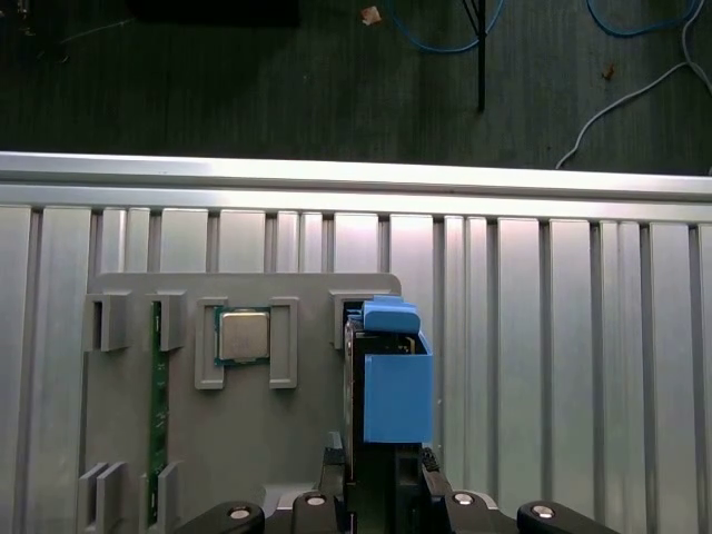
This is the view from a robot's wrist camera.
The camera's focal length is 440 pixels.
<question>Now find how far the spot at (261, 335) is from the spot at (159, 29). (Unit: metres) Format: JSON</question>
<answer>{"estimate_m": 1.147}</answer>
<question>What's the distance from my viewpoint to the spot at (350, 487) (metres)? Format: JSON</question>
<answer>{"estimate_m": 0.126}</answer>
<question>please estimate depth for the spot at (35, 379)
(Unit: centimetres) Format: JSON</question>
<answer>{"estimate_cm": 28.5}</answer>
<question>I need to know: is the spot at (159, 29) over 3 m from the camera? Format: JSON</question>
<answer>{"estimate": false}</answer>
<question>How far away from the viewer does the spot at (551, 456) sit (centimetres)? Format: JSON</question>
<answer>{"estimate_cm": 31.1}</answer>
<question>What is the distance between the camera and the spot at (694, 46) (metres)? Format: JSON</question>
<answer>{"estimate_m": 1.249}</answer>
